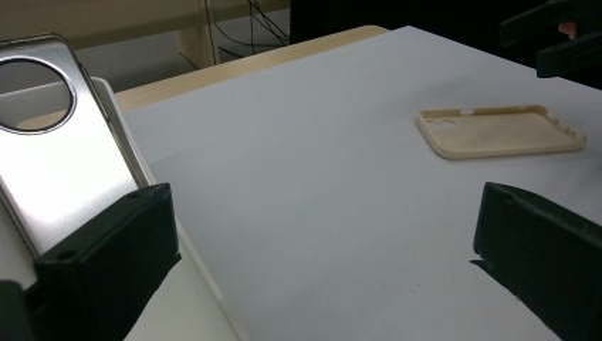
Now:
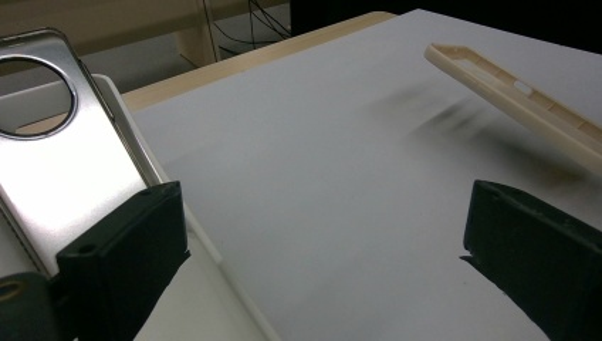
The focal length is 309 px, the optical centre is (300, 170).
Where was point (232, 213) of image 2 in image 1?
[214, 211]
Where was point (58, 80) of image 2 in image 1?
[59, 81]
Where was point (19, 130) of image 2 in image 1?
[20, 124]
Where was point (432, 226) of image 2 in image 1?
[396, 232]
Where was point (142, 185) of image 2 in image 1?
[133, 184]
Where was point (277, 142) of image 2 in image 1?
[262, 147]
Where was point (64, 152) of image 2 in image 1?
[61, 147]
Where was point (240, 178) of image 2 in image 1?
[224, 179]
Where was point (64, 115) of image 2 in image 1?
[63, 113]
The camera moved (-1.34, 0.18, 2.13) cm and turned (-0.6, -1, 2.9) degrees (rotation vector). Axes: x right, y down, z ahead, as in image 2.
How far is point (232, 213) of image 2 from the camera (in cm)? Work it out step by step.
Same point in image 1: (214, 211)
Lens distortion: small
Without the rotation = (214, 211) rotated by (0.6, 1, -2.9) degrees = (222, 212)
Parallax in x = 222 - 232 = -10 px
Pixels from centre = 222 - 300 = -78 px
Depth = (focal length * move right - pixels from centre * move ahead) / parallax = (309 * (-1.34) - (-78) * 2.13) / (-10) = (-414.06 - (-166.14)) / (-10) = -247.92 / (-10) = 24.8 cm
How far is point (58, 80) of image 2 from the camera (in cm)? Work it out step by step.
Same point in image 1: (59, 81)
Lens distortion: small
Without the rotation = (59, 81) rotated by (0.6, 1, -2.9) degrees = (63, 91)
Parallax in y = 91 - 80 = 11 px
Pixels from centre = 91 - 170 = -79 px
Depth = (focal length * move down - pixels from centre * move ahead) / parallax = (309 * 0.18 - (-79) * 2.13) / 11 = (55.62 - (-168.27)) / 11 = 223.89 / 11 = 20.4 cm
